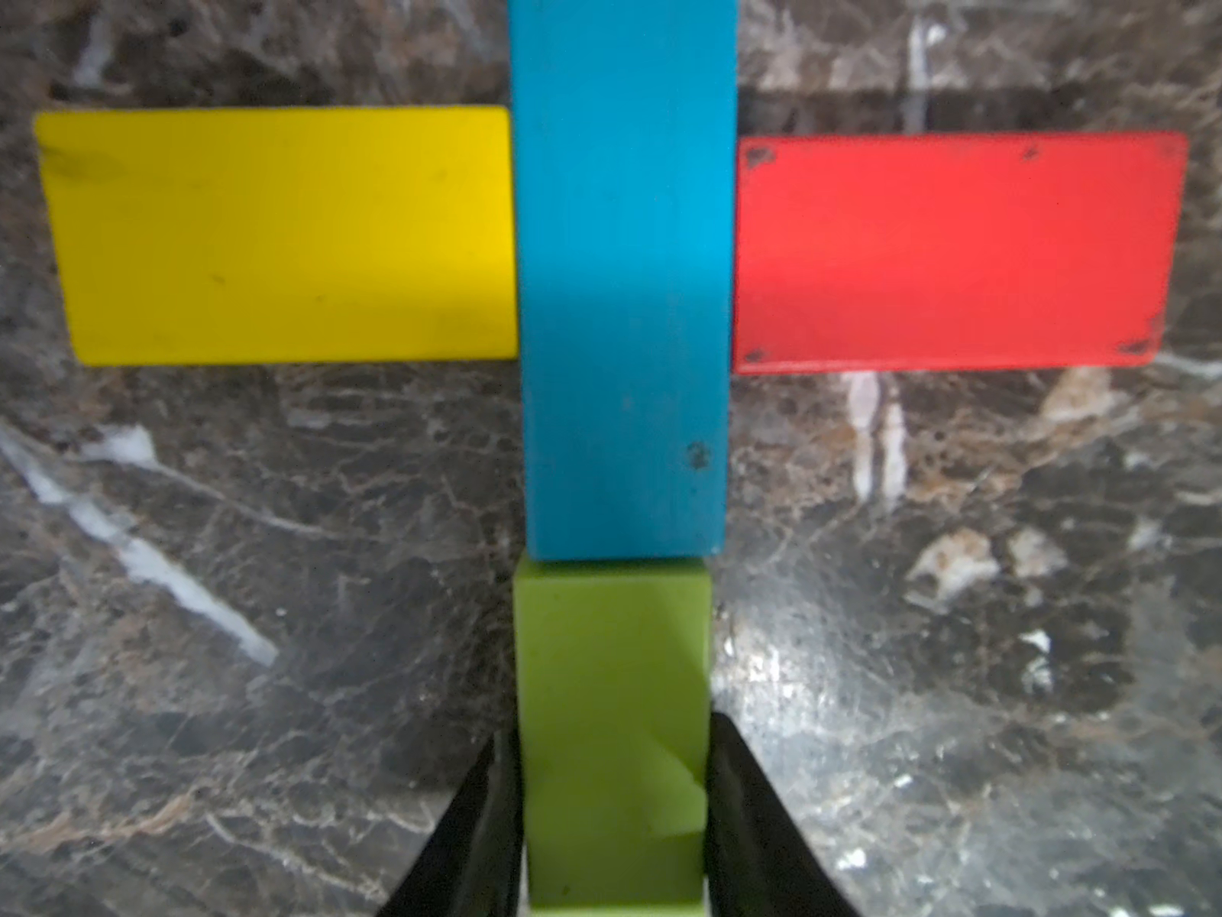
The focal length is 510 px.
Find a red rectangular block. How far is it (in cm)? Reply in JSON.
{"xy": [948, 255], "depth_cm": 6.9}
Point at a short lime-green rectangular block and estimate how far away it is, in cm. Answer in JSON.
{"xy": [611, 698], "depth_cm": 7.9}
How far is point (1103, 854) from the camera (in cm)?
10.3
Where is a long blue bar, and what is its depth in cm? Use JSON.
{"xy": [622, 277], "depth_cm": 6.9}
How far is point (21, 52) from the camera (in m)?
0.08
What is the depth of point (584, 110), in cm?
6.5
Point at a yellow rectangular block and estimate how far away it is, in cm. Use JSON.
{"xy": [281, 238], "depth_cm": 6.7}
